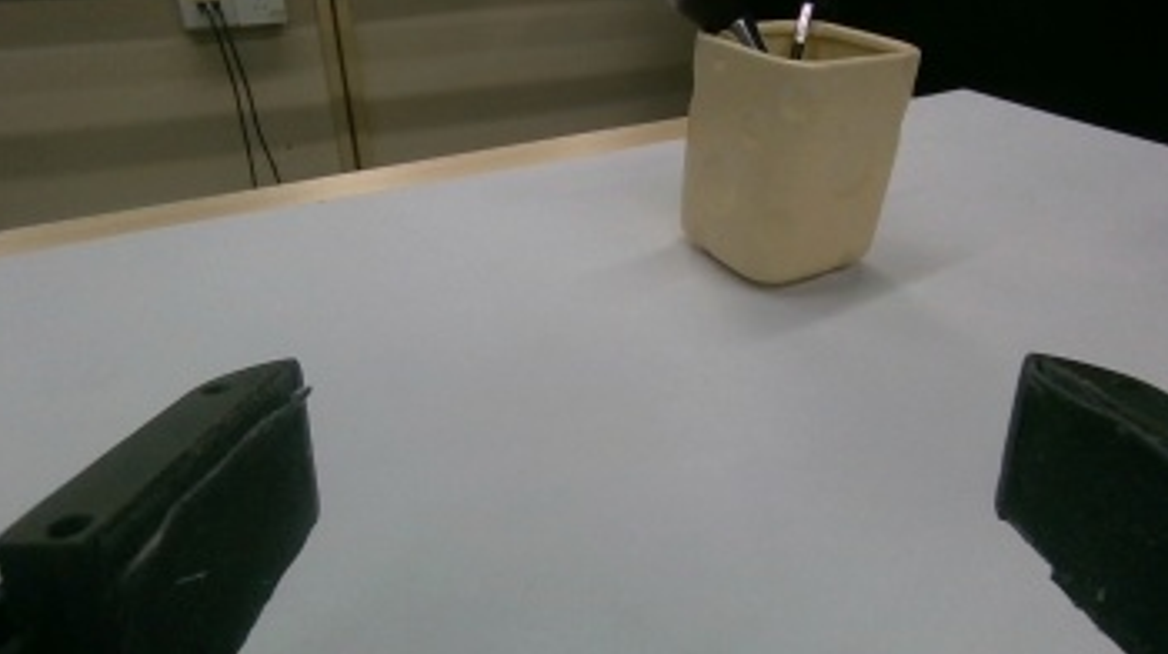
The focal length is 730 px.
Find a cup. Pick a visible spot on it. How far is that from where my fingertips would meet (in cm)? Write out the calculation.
Where the fingertips would meet: at (646, 386), depth ≈ 11.4 cm
Cup: at (792, 148), depth ≈ 31.3 cm
Forward = object depth - fingertip depth = 31.3 - 11.4 = 19.9 cm
Right of the fingertips ≈ 8.0 cm
Down from the fingertips ≈ -9.0 cm
Total distance = √(forward² + right² + down²) = √(19.9² + 8.0² + (-9.0)²) = 23.3 cm
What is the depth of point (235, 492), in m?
0.075
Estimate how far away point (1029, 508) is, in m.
0.085
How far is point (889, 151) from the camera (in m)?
0.338
